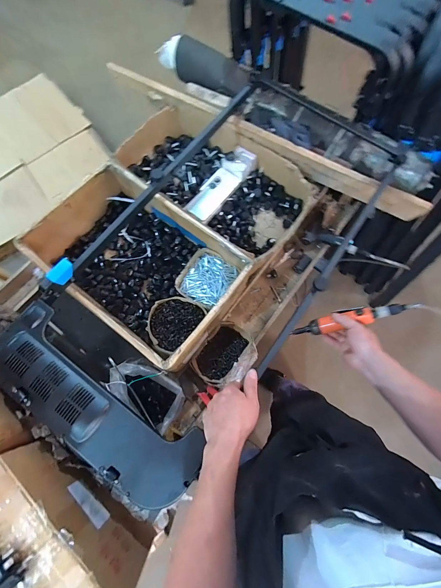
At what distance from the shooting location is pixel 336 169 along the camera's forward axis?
2.632 feet

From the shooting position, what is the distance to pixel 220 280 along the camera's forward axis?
0.777 m

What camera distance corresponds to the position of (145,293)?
83.2cm

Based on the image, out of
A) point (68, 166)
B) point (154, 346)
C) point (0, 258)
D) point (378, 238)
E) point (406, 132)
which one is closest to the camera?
point (154, 346)

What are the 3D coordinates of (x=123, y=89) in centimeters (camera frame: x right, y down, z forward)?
(-63.1, -132.5, 176.9)

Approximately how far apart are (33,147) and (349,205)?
6.067 ft

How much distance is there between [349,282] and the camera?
161.6 cm

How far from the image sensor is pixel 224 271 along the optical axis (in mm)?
782

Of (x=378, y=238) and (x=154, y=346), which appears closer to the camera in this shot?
(x=154, y=346)

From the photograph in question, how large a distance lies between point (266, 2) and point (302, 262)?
0.705 metres

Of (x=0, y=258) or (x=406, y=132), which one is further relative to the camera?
(x=0, y=258)

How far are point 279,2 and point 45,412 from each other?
108.9cm

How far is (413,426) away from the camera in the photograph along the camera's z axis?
18.75 inches

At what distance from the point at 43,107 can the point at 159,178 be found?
1.684 m

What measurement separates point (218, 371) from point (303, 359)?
0.782 m

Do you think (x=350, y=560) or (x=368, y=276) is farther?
(x=368, y=276)

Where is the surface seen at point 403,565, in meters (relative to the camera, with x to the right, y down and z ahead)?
(0.147, 0.218, 0.219)

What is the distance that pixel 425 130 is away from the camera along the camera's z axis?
0.798 meters

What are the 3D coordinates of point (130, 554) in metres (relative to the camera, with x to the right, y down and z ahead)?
(-0.176, 0.508, 0.531)

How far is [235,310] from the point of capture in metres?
0.889

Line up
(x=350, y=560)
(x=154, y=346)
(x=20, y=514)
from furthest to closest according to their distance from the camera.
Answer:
(x=154, y=346) > (x=20, y=514) > (x=350, y=560)

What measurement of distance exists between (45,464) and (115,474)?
15.5 cm

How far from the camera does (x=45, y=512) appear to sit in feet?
1.514
